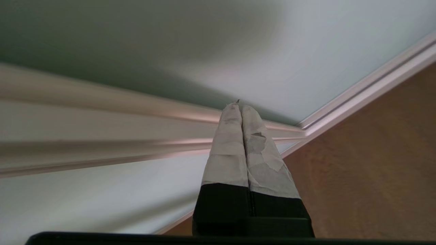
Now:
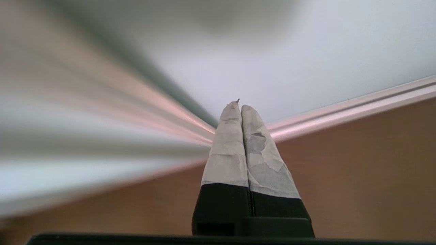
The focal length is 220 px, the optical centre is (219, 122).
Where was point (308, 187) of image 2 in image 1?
[355, 179]
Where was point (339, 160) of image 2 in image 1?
[383, 140]
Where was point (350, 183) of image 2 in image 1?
[406, 163]
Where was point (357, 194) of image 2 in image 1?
[421, 173]
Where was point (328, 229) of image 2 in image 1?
[397, 222]
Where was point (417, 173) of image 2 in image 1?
out of view
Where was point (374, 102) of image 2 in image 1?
[399, 64]
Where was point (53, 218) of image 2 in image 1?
out of view
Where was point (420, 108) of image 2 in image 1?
out of view
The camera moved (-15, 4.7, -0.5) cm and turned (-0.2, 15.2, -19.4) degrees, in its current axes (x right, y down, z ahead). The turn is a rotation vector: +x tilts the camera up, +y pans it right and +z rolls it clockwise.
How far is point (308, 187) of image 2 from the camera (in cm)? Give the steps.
In image 1: (355, 179)
Lens distortion: small
Without the rotation = (355, 179) rotated by (0.2, -15.2, 19.4) degrees = (262, 201)
Disparity in x = 262 - 308 = -46 px
Pixels from centre = 262 - 219 = 43 px
Depth = (focal length * move right - pixels from centre * move ahead) / disparity = (220 * (-15) - 43 * (-0.5)) / (-46) = (-3300 - (-21.5)) / (-46) = -3278.5 / (-46) = 71.3 cm
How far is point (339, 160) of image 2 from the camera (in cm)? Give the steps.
In image 1: (383, 140)
Lens distortion: small
Without the rotation = (383, 140) rotated by (0.2, -15.2, 19.4) degrees = (294, 174)
Disparity in x = 294 - 339 = -45 px
Pixels from centre = 294 - 219 = 75 px
Depth = (focal length * move right - pixels from centre * move ahead) / disparity = (220 * (-15) - 75 * (-0.5)) / (-45) = (-3300 - (-37.5)) / (-45) = -3262.5 / (-45) = 72.5 cm
